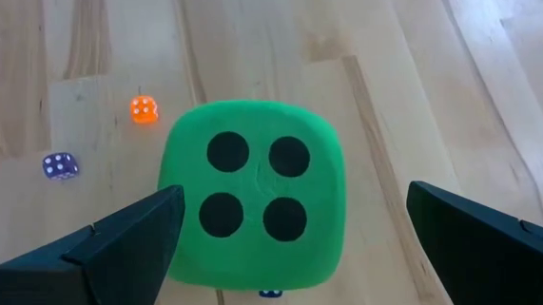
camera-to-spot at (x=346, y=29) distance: 23.8 centimetres
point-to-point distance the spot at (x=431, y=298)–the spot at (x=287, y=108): 15.7 centimetres
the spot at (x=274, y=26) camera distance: 23.4 centimetres
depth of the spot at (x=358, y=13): 24.3 centimetres
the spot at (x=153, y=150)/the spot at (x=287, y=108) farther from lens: the spot at (x=153, y=150)
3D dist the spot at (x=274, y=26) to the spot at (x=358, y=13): 7.0 centimetres
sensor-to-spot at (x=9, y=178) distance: 19.4 centimetres
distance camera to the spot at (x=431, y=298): 19.4 centimetres
